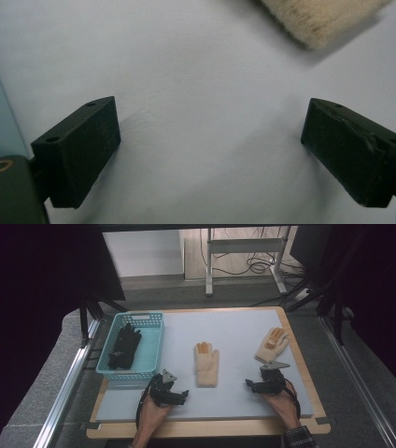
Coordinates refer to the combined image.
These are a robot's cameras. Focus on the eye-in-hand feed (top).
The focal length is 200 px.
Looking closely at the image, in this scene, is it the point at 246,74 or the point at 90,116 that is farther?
the point at 246,74

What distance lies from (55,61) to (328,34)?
158 millimetres

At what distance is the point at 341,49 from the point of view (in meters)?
0.127

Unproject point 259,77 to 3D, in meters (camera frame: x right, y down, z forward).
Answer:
(0.035, -0.020, 0.117)

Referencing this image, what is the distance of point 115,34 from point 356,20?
145 mm

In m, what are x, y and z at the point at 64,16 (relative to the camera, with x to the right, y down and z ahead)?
(-0.088, -0.064, 0.133)

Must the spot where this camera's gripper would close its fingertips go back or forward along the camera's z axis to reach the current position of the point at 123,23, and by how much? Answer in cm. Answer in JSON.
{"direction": "forward", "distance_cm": 2.0}

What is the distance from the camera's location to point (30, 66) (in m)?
0.117

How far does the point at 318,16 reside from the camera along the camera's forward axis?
0.366 ft

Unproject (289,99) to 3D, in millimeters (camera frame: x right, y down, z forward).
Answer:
(51, -7, 112)

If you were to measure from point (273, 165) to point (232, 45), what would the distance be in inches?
2.95

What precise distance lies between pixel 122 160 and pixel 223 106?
0.189ft

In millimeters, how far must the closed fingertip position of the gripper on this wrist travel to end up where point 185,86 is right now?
24

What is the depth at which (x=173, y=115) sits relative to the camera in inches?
4.20

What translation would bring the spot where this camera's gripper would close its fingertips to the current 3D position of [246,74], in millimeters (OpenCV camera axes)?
(19, -23, 6)

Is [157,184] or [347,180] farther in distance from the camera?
[157,184]

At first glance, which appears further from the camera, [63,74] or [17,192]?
[63,74]

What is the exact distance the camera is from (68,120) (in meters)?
0.069

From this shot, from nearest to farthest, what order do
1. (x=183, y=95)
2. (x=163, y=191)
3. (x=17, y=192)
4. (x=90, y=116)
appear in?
(x=17, y=192) → (x=90, y=116) → (x=163, y=191) → (x=183, y=95)

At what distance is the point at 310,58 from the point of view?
0.124 m

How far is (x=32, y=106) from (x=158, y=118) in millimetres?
68

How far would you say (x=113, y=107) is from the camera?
0.281 feet

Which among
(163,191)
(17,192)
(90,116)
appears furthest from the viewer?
(163,191)

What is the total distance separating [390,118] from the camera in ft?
0.357

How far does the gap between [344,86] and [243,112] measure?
0.208 ft

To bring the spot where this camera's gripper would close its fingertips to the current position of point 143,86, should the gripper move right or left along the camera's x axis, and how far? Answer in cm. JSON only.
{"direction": "left", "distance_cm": 4.0}

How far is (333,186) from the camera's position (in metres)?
0.094
